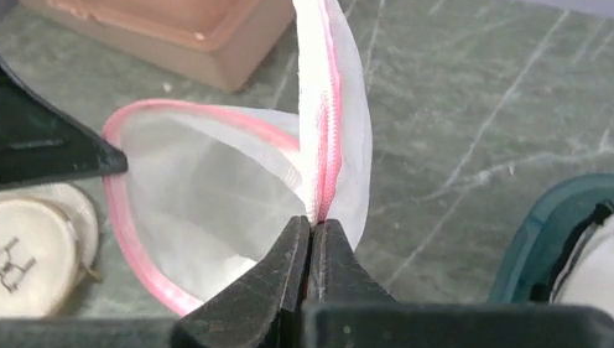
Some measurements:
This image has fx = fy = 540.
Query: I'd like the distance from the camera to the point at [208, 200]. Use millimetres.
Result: ~350 millimetres
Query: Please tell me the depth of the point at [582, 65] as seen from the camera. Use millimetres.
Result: ~620 millimetres
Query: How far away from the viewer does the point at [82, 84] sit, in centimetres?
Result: ~72.9 centimetres
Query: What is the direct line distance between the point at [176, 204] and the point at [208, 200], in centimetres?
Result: ~2.3 centimetres
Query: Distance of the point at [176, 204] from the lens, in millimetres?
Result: ~356 millimetres
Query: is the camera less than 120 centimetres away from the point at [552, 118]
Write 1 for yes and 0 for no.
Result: 1
